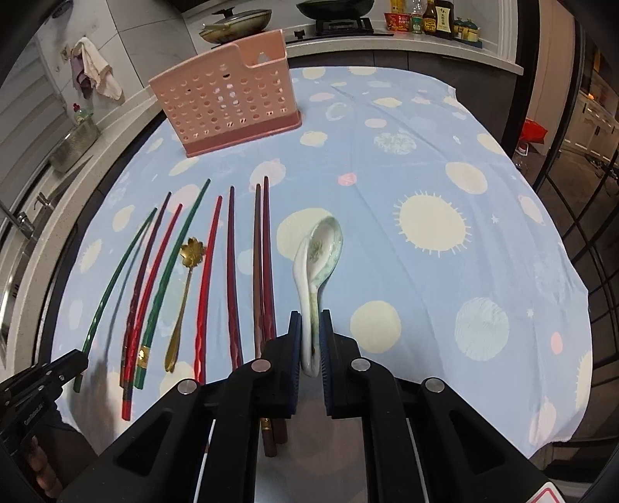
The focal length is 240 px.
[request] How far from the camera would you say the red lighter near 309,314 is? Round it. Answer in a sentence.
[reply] I can't answer that: there isn't a red lighter in the photo.
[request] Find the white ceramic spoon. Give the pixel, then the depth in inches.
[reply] 318,255, 6 inches
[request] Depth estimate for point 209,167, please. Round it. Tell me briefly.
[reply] 11 inches, roughly.
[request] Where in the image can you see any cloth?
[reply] 425,163
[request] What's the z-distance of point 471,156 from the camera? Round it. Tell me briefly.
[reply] About 9 inches.
